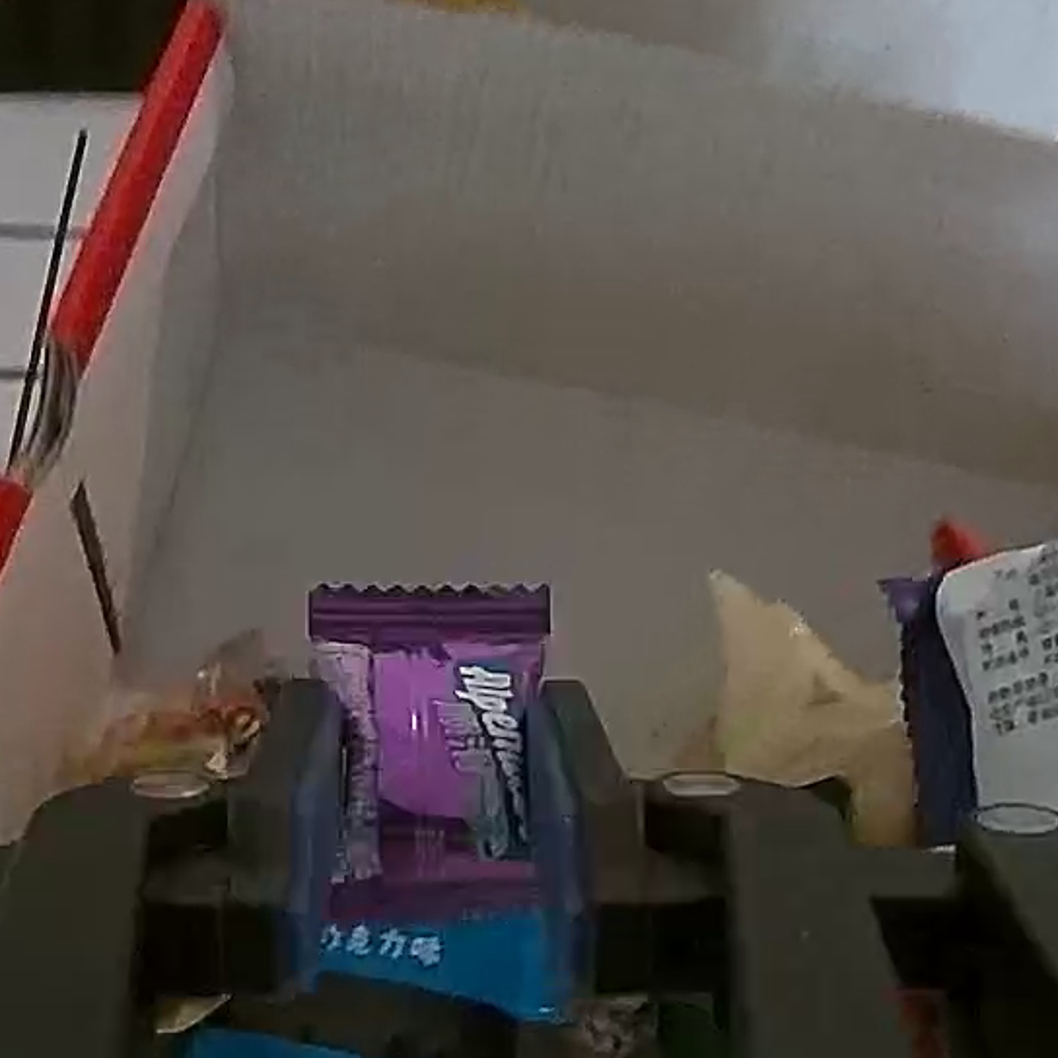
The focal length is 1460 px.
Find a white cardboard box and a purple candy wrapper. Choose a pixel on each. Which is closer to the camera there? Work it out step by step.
White cardboard box: at (419, 296), depth ≈ 35.0 cm
Purple candy wrapper: at (440, 673), depth ≈ 15.4 cm
Compare the depths: 15.4 < 35.0
Closer to the camera: purple candy wrapper
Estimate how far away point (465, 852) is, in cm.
14.5
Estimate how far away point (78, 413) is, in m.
0.243
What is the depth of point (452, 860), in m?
0.145
